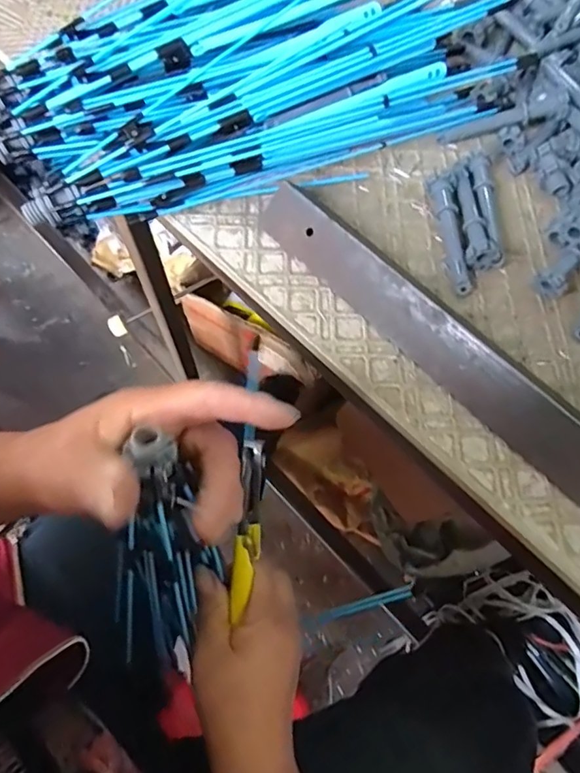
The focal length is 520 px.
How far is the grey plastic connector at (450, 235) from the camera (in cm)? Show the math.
Endpoints: (437, 177), (464, 296)
Real span: about 8.4 cm
Apparent span = sqrt((464 - 437)^2 + (296 - 177)^2) = 122 px
Distance from the camera = focal length * real span / apparent span = 520 * 8.4 / 122 = 35.8 cm
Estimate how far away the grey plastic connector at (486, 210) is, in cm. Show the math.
Endpoints: (479, 152), (491, 267)
Real span: about 8.2 cm
Apparent span = sqrt((491 - 479)^2 + (267 - 152)^2) = 116 px
Distance from the camera = focal length * real span / apparent span = 520 * 8.2 / 116 = 36.8 cm
